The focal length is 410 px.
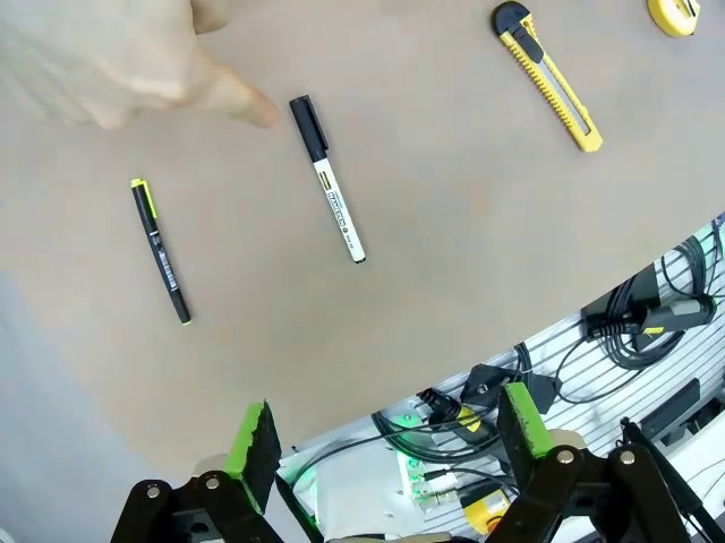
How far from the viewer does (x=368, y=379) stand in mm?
375

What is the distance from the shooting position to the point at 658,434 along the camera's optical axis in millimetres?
625

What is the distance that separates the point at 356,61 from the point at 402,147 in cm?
7.6

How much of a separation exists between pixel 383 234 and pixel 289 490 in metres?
0.46

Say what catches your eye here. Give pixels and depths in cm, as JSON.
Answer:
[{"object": "rack", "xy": [589, 352], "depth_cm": 54.8}]

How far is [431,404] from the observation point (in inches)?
21.26

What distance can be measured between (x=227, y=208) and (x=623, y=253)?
36.8 cm

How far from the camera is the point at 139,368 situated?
0.36 meters

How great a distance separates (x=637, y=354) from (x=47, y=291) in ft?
2.63

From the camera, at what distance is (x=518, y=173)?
0.32m

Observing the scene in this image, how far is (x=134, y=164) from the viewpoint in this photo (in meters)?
0.30

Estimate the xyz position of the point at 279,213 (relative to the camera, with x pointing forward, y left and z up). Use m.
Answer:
(0.320, 0.065, 0.050)

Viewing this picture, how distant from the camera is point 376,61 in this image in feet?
0.93

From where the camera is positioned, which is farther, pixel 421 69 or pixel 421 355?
pixel 421 355

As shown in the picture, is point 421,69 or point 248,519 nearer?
point 248,519

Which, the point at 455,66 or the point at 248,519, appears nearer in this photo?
the point at 248,519

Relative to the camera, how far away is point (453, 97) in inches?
11.60

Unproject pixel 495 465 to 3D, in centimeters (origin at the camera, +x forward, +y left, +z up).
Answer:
(57.7, -21.2, -29.9)
